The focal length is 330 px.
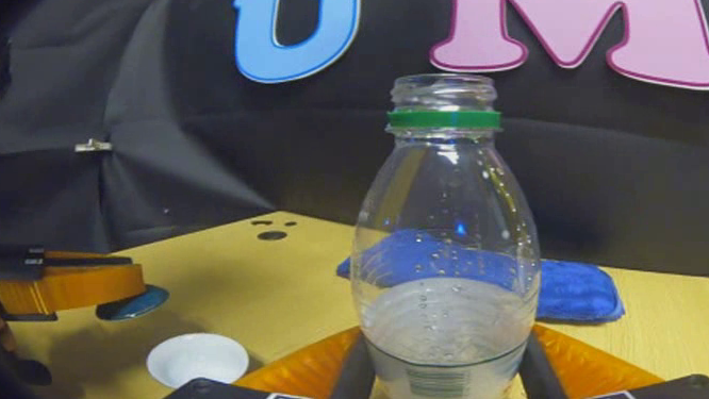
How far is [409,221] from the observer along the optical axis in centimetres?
9.3

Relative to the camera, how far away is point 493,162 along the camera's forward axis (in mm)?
93

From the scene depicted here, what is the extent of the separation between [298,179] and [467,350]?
0.616 metres

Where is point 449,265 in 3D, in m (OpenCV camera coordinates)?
(0.027, 0.022, 0.088)

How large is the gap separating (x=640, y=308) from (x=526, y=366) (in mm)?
306

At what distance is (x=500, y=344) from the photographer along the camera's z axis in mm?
89

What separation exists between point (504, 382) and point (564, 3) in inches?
18.00

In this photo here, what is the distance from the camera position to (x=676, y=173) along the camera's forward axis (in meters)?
0.260

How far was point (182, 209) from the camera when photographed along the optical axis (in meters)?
0.746

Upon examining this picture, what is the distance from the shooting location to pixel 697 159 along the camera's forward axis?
22.9 cm

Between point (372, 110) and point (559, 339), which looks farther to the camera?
point (372, 110)

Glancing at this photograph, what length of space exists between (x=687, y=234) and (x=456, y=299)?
0.478 meters

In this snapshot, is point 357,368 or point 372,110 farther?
point 372,110

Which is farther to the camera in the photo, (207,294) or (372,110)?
(372,110)

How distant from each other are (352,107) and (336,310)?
0.365 metres

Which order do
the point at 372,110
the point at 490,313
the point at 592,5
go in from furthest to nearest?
the point at 372,110 > the point at 592,5 > the point at 490,313

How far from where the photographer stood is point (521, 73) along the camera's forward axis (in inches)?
13.78

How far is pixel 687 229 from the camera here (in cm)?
26.7

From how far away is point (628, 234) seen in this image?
1.109 feet

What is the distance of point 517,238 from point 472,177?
0.086ft

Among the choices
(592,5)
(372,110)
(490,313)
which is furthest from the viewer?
(372,110)

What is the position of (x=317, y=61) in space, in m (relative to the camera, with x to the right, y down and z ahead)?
(-0.084, -0.279, 0.524)

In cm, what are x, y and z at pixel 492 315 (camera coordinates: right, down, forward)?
(4.1, 4.1, 8.8)
